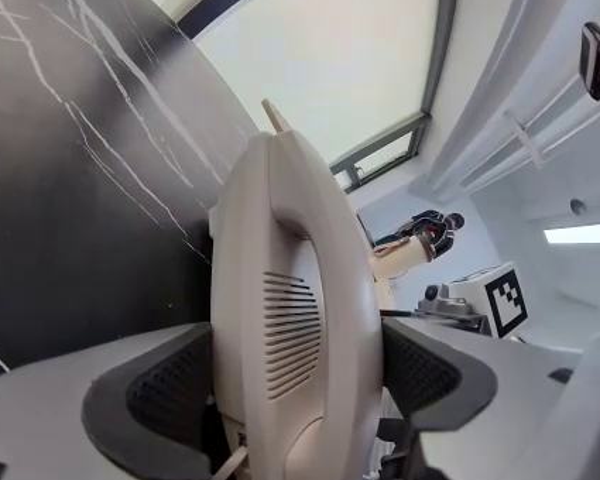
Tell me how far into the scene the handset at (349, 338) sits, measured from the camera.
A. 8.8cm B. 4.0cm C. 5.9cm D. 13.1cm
A. 8.8cm
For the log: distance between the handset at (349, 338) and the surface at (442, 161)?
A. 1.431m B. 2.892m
B. 2.892m
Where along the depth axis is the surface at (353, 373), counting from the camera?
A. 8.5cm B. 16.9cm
A. 8.5cm
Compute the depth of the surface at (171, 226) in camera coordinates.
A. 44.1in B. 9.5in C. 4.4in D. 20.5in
C. 4.4in
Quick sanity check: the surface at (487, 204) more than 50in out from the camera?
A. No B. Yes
B. Yes
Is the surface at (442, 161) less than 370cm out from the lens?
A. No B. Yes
B. Yes
